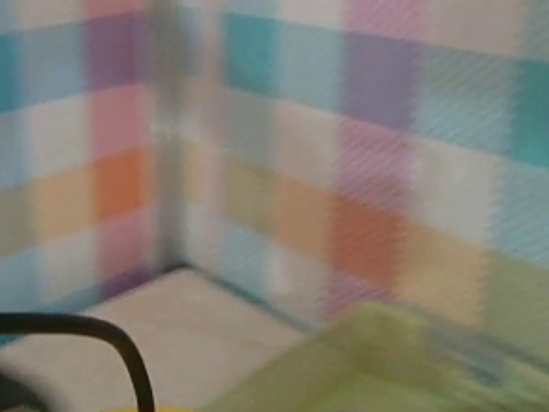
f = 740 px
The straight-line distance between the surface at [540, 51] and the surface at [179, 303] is 49cm.
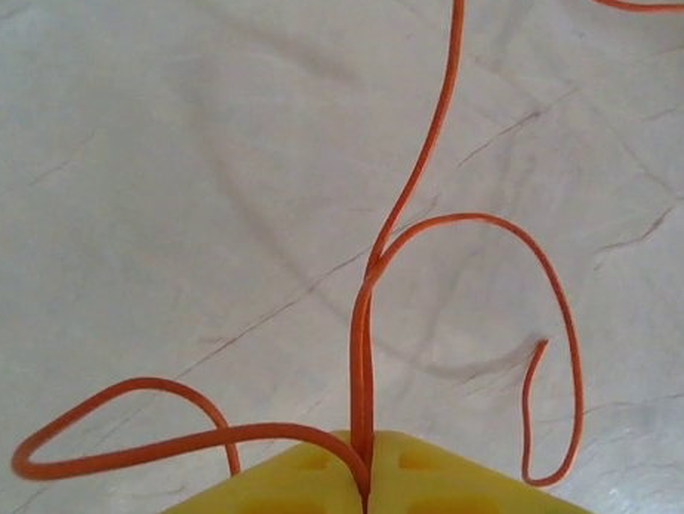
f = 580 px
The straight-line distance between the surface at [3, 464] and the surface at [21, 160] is 7cm.
